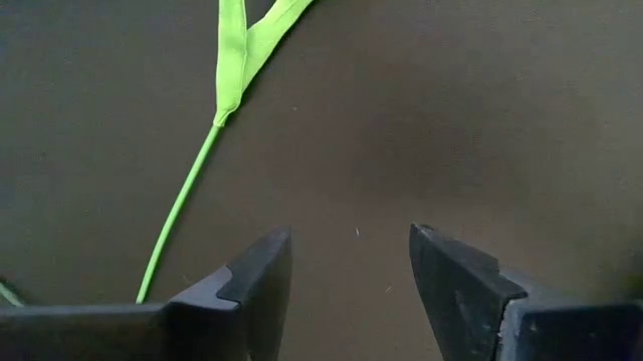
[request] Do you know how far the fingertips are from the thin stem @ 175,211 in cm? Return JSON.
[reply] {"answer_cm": 16.8}
